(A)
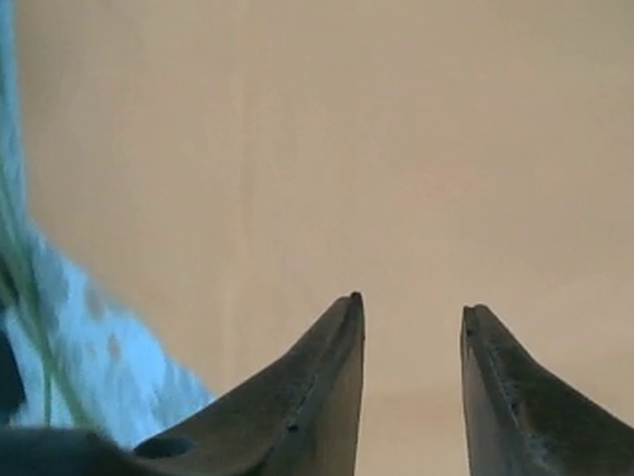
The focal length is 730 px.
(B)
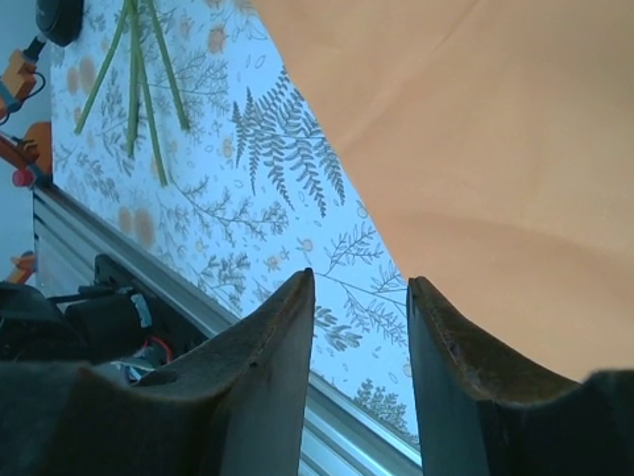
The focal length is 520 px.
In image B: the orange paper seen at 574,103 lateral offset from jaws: 3.7 in right
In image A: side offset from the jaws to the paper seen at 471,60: 0.8 in right
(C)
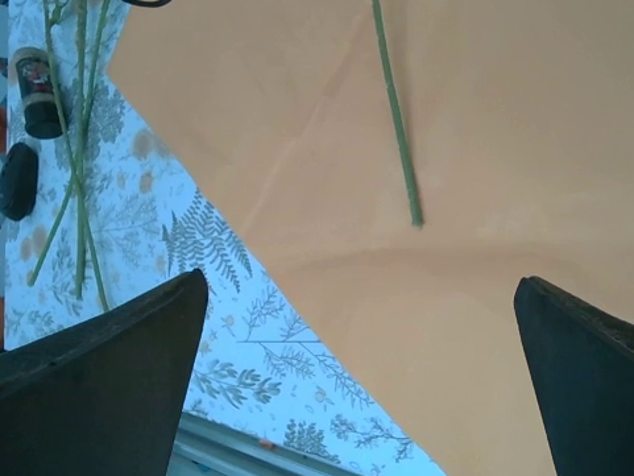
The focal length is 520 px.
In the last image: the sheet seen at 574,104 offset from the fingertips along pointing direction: 5.7 in
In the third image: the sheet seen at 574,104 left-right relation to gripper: right
